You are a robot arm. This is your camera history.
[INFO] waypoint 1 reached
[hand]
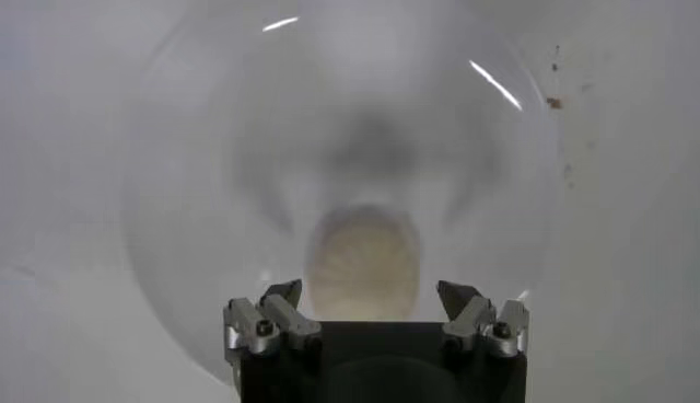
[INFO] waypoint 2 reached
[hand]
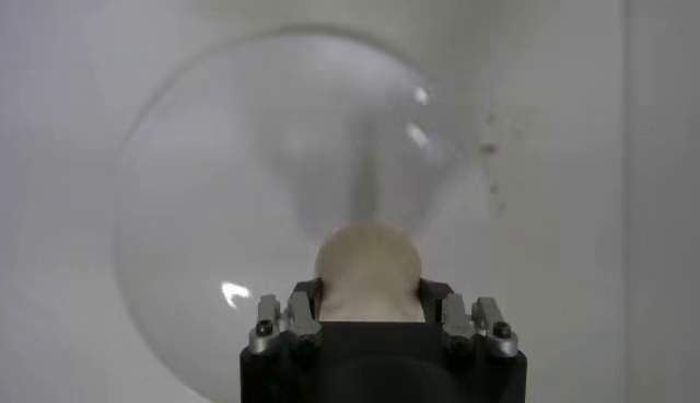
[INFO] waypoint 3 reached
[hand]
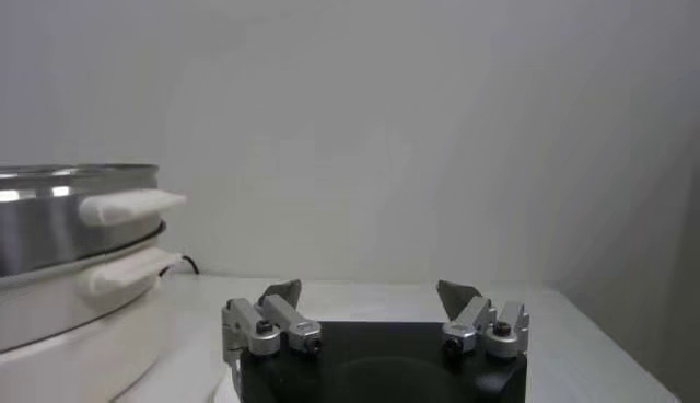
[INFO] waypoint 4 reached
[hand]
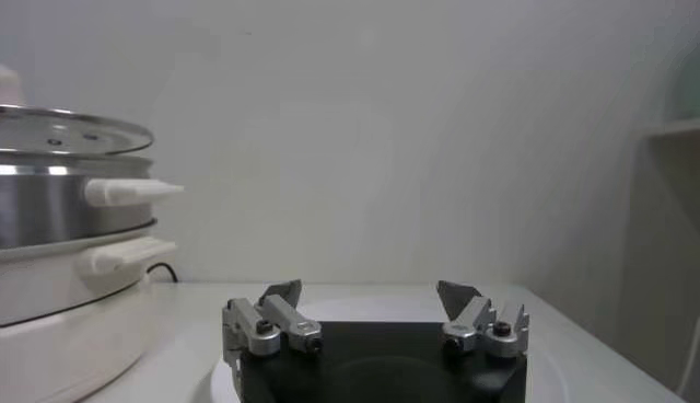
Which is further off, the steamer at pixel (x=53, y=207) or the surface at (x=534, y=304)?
The surface at (x=534, y=304).
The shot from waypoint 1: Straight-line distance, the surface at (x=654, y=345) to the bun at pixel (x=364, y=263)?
26.7 centimetres.
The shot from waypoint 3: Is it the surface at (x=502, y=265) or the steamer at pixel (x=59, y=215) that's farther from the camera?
The surface at (x=502, y=265).
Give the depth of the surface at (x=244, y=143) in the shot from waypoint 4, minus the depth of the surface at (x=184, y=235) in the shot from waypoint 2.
36.6 centimetres.
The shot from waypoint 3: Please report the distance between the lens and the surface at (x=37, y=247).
27.0 centimetres.
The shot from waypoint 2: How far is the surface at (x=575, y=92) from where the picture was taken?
35.2 centimetres.
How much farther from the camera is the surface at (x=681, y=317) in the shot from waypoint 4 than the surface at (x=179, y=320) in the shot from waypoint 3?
18.9 centimetres.
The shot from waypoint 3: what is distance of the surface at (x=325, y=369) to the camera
13.2 centimetres.
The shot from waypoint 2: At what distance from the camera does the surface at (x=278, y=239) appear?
31.0 centimetres.
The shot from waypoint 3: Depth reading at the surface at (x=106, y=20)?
65.2 centimetres.
